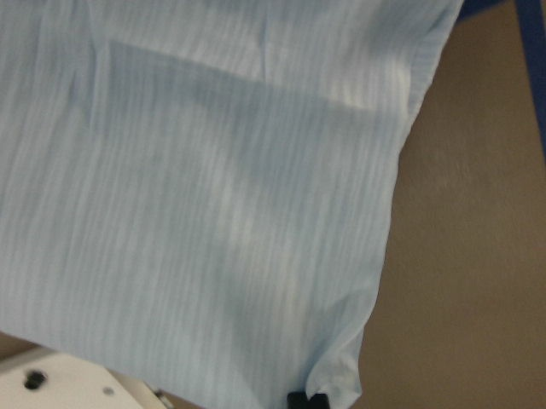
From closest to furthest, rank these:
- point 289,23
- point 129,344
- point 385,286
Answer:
1. point 289,23
2. point 129,344
3. point 385,286

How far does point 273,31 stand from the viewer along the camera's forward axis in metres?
0.173

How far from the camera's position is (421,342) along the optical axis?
24.1 centimetres

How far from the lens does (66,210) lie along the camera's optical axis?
0.195m

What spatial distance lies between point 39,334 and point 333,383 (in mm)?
150

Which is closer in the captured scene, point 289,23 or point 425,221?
point 289,23

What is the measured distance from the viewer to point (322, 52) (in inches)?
6.80

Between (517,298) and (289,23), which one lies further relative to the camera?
(517,298)

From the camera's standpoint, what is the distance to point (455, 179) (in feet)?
0.644

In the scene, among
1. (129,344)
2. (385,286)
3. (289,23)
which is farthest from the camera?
(385,286)

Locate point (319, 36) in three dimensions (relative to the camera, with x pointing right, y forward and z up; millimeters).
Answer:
(20, 171, 73)

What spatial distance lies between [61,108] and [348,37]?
13.5 centimetres

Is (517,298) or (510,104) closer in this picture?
(510,104)

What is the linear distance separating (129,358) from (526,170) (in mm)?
221

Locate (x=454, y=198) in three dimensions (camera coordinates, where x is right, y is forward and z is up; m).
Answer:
(0.092, 0.200, 0.003)

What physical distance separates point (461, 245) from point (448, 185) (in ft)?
0.124

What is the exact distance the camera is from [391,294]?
0.226 m

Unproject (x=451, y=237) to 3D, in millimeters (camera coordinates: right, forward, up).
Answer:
(95, 210, -18)

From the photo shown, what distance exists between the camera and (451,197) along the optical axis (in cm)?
20.0

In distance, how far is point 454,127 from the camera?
0.185 meters

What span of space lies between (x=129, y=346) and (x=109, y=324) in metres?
0.015

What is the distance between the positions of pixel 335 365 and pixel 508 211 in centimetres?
11.9

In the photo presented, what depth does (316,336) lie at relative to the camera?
0.614ft
